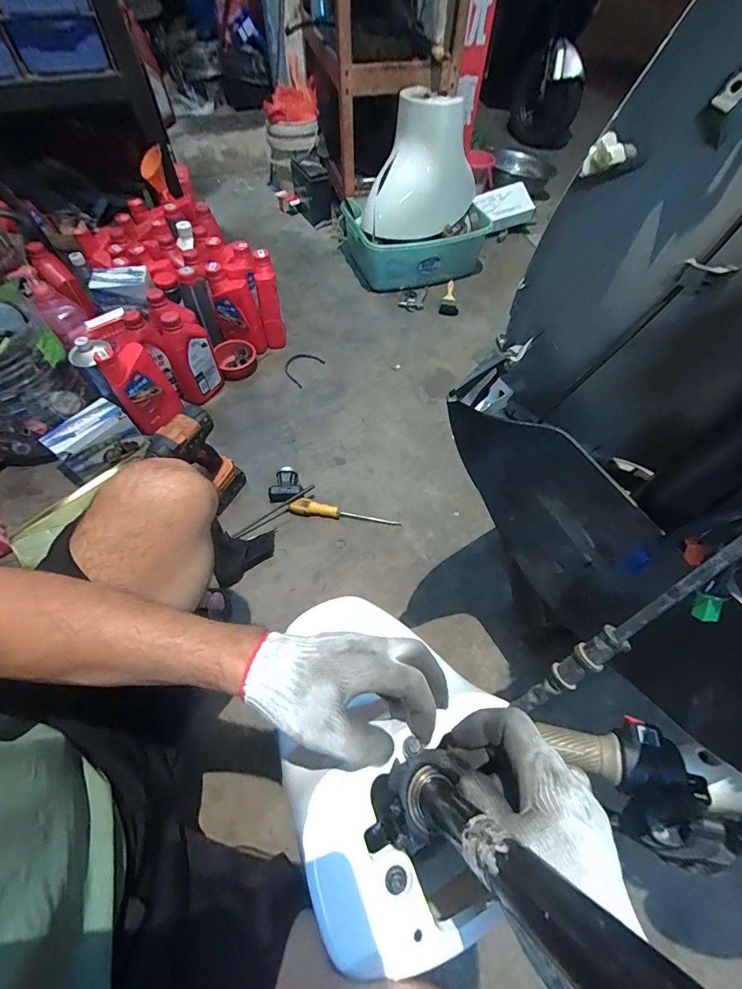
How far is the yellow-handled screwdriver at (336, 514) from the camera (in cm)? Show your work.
Edges: (288, 507), (401, 523)
Physical size parallel to the image plane ≈ 25.1 cm
Size in pixels = √((401 - 288)² + (523 - 507)²) = 114 px
Focal length ≈ 390 px
Depth = focal length × physical size / size in pixels = 390 × 25.1 / 114 = 85.9 cm
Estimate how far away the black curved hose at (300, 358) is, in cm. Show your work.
Edges: (316, 355), (291, 382)
Physical size parallel to the image plane ≈ 10.5 cm
Size in pixels = √((316 - 291)² + (382 - 355)²) = 37 px
Depth = focal length × physical size / size in pixels = 390 × 10.5 / 37 = 110.7 cm
